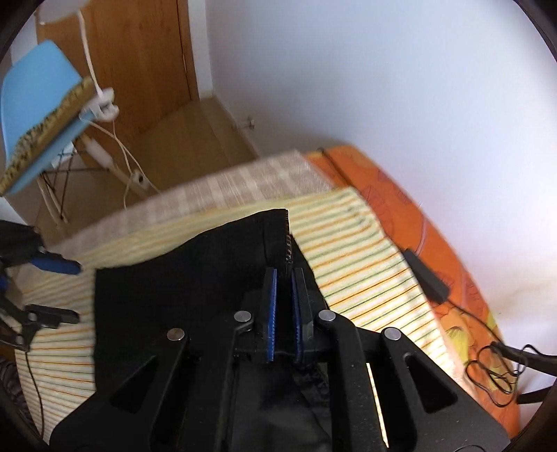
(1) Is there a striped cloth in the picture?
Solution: Yes, a striped cloth lies under the dark fabric.
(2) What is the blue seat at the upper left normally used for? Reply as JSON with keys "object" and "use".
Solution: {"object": "blue chair", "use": "sitting on"}
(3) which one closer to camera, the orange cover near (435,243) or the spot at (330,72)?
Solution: I'd say the orange cover near (435,243).
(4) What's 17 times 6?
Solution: It's 102.
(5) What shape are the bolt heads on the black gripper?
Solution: They are round.
